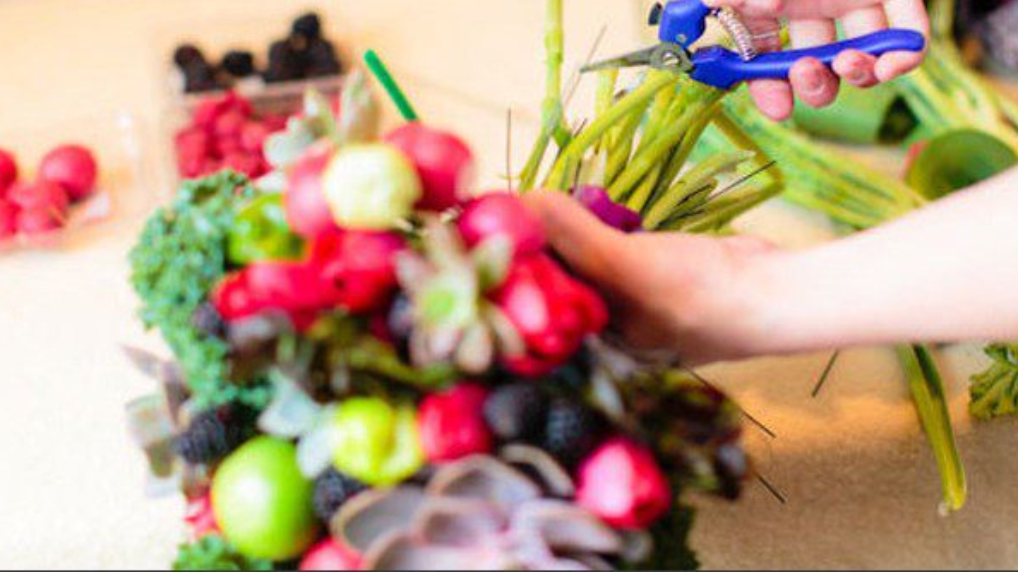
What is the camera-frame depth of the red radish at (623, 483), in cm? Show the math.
Edges: (575, 489), (671, 489)
Real size parallel to the image plane ≈ 3.0 cm
Size in the image = 671 − 575 = 96 px
Focal length ≈ 1440 px
Depth = focal length × real size ÷ size in the image = 1440 × 3.0 ÷ 96 = 45.0 cm
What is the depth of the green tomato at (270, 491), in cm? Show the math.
Edges: (264, 435), (264, 561)
Real size parallel to the image plane ≈ 4.1 cm
Size in the image = 561 − 435 = 126 px
Depth = focal length × real size ÷ size in the image = 1440 × 4.1 ÷ 126 = 46.9 cm
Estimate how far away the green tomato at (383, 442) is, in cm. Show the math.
Edges: (330, 451), (423, 451)
Real size parallel to the image plane ≈ 2.9 cm
Size in the image = 423 − 330 = 93 px
Depth = focal length × real size ÷ size in the image = 1440 × 2.9 ÷ 93 = 44.9 cm
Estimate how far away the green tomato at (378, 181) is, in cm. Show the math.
Edges: (320, 186), (422, 186)
Real size parallel to the image plane ≈ 3.1 cm
Size in the image = 422 − 320 = 102 px
Depth = focal length × real size ÷ size in the image = 1440 × 3.1 ÷ 102 = 43.8 cm
